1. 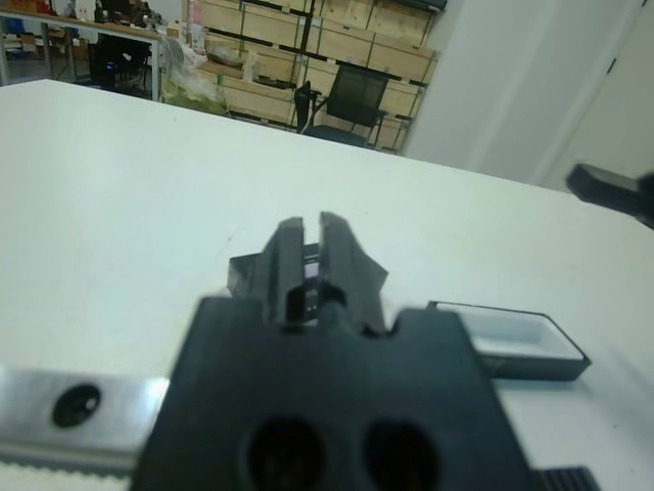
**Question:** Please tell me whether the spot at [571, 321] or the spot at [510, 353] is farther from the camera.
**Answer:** the spot at [571, 321]

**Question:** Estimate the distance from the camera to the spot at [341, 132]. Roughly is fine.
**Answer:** 2.3 m

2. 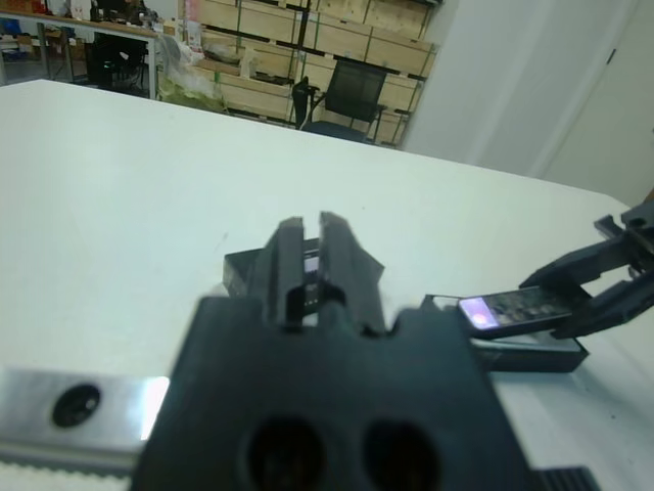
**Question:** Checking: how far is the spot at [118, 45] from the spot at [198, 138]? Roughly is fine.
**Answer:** 3.4 m

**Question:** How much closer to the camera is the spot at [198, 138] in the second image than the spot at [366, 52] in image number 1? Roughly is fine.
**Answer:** 1.9 m

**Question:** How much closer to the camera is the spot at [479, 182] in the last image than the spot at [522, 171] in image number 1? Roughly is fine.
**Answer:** 1.8 m

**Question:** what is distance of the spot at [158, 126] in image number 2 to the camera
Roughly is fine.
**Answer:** 0.5 m

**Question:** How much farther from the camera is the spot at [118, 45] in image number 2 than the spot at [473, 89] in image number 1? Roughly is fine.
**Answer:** 0.7 m

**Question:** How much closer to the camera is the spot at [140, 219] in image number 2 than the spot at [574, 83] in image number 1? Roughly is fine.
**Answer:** 1.8 m

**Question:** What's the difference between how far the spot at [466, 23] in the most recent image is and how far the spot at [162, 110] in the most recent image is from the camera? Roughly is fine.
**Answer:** 1.5 m

